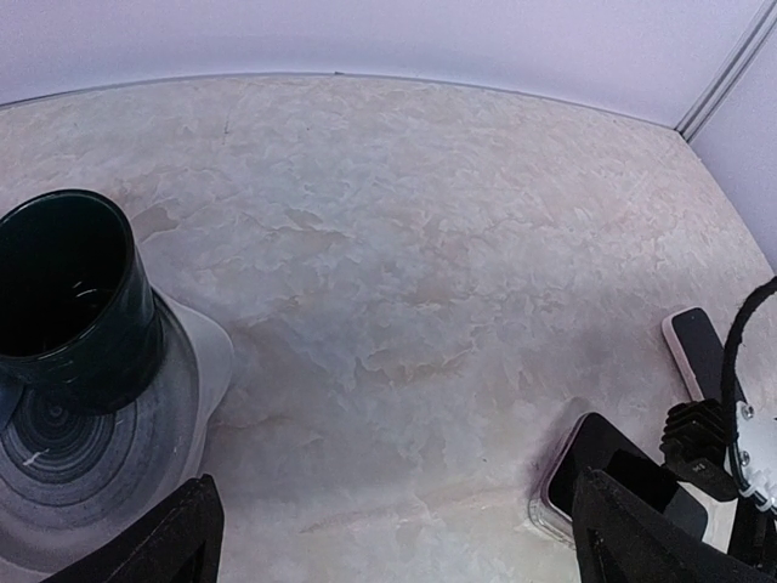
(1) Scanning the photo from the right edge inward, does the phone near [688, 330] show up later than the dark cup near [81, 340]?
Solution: no
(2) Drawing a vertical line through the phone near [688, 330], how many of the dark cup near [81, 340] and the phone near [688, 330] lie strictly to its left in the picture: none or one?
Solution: one
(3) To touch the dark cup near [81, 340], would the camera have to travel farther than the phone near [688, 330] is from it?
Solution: no
